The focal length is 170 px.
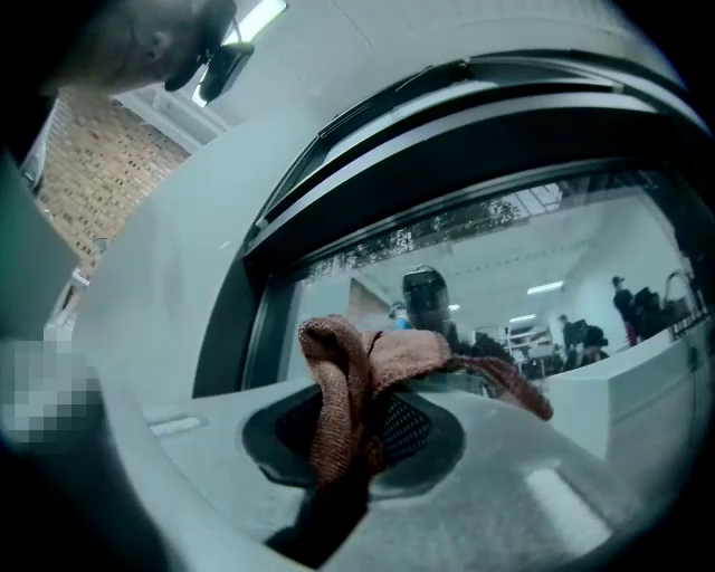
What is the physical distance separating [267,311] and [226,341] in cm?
12.2

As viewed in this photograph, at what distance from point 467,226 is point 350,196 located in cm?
17.6

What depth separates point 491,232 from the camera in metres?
0.189

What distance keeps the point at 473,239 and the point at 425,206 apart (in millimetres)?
84

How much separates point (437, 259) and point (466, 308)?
81 mm

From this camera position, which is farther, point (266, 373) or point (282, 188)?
point (282, 188)

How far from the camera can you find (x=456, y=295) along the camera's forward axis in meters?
0.198

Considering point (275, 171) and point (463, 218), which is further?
point (275, 171)

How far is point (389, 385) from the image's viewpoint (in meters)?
0.083

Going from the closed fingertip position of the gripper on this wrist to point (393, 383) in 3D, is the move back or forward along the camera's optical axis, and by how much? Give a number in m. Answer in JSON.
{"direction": "back", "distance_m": 0.023}

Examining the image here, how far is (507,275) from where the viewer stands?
0.541 feet

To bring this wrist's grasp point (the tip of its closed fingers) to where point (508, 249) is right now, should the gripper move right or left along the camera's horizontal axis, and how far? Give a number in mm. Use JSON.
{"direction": "right", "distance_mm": 197}

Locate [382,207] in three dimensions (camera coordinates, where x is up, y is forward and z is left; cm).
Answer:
(12.3, 24.2, -3.6)

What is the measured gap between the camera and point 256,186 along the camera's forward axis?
458mm

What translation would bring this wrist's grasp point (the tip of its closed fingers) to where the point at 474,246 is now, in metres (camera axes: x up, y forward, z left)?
(0.110, 0.094, -0.164)

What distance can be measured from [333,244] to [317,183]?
0.125m

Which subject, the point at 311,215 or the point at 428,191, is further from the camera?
the point at 311,215

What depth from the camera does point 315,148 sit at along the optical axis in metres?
0.657

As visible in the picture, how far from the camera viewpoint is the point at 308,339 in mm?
84

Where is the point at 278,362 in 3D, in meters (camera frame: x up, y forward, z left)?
(-0.188, 0.382, 0.202)

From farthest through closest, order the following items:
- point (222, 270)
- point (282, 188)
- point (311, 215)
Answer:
1. point (282, 188)
2. point (222, 270)
3. point (311, 215)

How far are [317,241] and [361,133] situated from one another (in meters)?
0.631

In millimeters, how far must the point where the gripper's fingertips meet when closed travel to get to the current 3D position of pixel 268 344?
352

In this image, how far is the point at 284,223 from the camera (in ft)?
0.934

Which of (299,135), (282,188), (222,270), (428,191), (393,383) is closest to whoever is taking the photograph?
(393,383)

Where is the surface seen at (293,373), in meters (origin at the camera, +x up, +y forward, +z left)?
(-0.218, 0.386, 0.167)

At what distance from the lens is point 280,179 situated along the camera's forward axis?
54.7 centimetres
